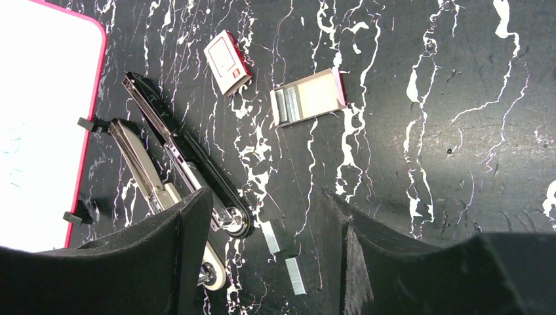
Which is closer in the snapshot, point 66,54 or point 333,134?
point 333,134

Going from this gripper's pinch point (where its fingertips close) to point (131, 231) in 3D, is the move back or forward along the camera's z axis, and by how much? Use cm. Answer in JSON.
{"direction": "back", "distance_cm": 6.1}

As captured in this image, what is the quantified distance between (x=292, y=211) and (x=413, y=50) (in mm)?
185

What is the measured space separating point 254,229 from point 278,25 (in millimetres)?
226

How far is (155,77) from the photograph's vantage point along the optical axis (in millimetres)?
415

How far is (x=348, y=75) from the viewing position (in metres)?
0.268

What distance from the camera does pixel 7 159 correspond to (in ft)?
1.387

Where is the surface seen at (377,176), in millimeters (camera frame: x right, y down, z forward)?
(88, 14, 252)

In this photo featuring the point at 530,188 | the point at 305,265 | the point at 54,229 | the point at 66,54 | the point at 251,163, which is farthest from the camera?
the point at 54,229

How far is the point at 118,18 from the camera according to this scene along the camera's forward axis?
46.9cm

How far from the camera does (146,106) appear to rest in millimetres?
380

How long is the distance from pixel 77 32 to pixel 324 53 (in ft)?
1.148

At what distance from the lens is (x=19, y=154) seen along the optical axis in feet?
1.387

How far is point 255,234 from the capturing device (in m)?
0.318

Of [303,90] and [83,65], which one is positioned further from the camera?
[83,65]

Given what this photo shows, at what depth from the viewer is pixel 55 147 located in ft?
1.391

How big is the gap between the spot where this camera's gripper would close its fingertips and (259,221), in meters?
0.174

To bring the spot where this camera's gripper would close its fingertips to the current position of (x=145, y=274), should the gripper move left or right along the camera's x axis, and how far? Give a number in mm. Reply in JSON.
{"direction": "left", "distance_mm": 27}

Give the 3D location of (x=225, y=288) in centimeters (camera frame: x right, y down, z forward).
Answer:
(-6.4, 15.2, 33.8)

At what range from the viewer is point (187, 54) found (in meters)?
0.381

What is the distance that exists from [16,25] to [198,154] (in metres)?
0.314

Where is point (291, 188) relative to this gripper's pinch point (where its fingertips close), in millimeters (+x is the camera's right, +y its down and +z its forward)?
(21, 11, 147)

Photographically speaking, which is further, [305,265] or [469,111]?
[305,265]

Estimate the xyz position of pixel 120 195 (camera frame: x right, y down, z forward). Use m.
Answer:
(-0.253, 0.057, 0.451)

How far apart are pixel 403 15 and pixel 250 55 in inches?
6.41

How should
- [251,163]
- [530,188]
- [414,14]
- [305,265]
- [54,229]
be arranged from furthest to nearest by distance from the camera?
[54,229] → [251,163] → [305,265] → [414,14] → [530,188]

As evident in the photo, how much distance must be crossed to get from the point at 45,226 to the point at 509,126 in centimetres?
60.8
